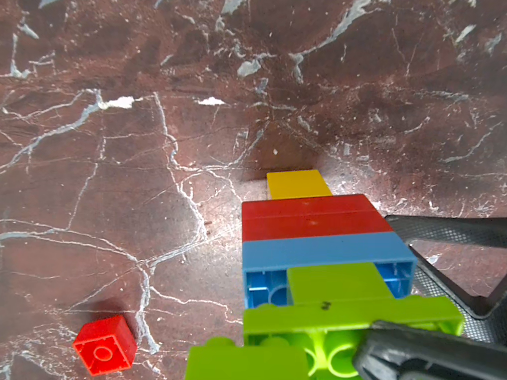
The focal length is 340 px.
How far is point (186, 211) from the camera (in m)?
0.22
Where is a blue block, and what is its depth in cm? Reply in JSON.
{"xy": [271, 257], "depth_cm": 12.8}
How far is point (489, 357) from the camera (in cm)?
8.3
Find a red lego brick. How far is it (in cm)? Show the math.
Pixel: (106, 345)
Edge pixels: (97, 320), (113, 371)
Size in the image = sqrt((113 - 97)**2 + (371 - 320)**2) = 53 px
True size ~ 3.7 cm
Depth = focal length * true size / size in the image = 340 * 3.7 / 53 = 23.7 cm
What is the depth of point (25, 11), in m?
0.17
